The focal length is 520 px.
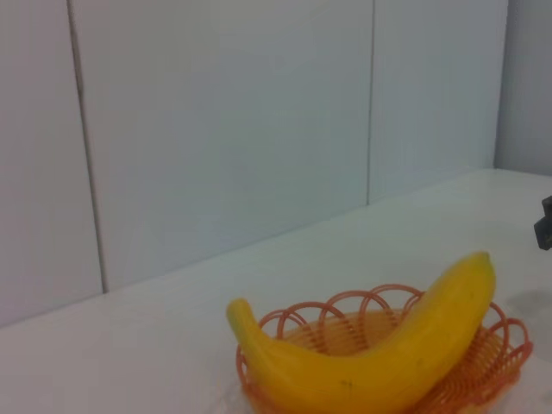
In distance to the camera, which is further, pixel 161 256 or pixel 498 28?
pixel 498 28

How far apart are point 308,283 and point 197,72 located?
0.740ft

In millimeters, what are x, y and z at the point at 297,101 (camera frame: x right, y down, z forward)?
(31, -123, 597)

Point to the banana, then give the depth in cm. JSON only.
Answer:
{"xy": [388, 363], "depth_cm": 27.8}

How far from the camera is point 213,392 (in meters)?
0.339

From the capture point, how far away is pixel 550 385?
0.337 m

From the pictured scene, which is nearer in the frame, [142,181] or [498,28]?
[142,181]

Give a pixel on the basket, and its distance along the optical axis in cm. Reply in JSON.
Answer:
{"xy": [509, 346], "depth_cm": 31.1}

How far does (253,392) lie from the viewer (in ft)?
0.867

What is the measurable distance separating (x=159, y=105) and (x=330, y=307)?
251 mm

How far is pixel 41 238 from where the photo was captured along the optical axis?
43.5 centimetres

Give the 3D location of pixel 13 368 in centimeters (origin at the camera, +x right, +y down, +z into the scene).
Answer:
(-18.0, 11.2, 37.2)

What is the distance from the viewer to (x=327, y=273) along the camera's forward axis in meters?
0.514

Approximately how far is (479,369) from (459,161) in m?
0.622

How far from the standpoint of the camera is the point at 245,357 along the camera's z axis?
270 mm

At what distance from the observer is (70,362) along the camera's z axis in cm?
37.8

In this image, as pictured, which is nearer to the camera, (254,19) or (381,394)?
(381,394)

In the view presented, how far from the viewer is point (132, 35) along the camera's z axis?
44.8 cm

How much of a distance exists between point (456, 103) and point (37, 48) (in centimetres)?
63.9
